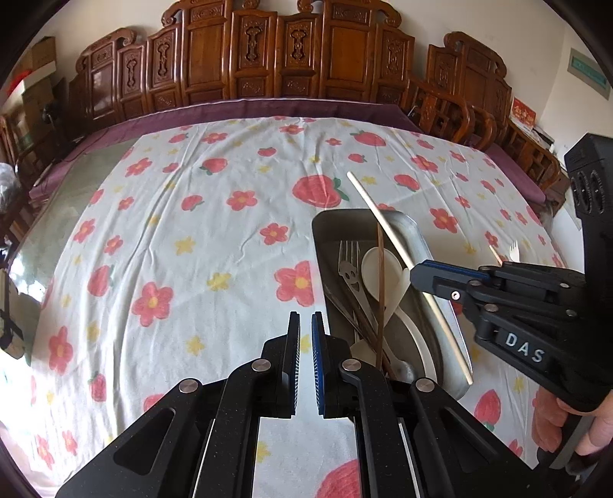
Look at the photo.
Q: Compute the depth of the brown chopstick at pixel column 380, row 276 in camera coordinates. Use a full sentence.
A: In camera coordinates, the brown chopstick at pixel column 380, row 276 has a depth of 9.2in.
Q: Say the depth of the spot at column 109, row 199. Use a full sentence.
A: Relative to the camera, the spot at column 109, row 199 sits at a depth of 12.5in.
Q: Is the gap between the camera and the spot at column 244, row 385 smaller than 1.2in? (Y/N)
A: N.
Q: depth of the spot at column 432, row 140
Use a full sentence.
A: The estimated depth of the spot at column 432, row 140 from the camera is 20.9in.
